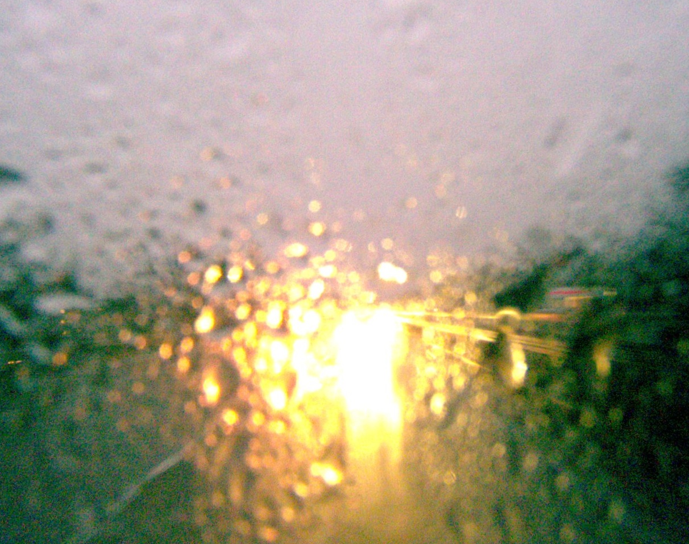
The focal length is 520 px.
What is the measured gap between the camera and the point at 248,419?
7961 mm

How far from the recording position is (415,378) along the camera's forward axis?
11.8 m

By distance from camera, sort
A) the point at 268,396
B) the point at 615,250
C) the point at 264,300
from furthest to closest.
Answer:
the point at 264,300
the point at 615,250
the point at 268,396

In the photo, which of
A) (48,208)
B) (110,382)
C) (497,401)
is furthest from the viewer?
(48,208)

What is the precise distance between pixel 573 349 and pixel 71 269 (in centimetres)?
2050

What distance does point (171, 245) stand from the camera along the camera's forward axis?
47.3 metres

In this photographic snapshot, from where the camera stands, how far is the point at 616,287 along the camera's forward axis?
153ft

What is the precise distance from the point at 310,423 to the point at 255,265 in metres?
54.1

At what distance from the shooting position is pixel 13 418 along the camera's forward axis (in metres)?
8.84

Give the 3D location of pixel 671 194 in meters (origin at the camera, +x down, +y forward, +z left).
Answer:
(-4.56, 31.38, -19.63)

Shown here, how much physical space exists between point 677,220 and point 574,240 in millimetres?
13669

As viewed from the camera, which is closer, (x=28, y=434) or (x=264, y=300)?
(x=28, y=434)

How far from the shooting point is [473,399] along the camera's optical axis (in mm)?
9058

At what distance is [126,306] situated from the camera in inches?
1752

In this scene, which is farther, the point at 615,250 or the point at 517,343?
the point at 615,250

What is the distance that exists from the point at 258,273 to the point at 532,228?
3269 cm

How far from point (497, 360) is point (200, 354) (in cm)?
1258

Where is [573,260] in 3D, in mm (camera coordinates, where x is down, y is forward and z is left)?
(-941, 48421, -21396)

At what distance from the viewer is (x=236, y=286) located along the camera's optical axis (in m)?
55.8

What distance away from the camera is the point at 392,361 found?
16.0 meters

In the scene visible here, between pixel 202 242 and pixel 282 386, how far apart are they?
3696 cm

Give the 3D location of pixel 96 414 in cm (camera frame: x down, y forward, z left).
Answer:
(251, 891, 433)

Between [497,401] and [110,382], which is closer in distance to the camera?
[497,401]
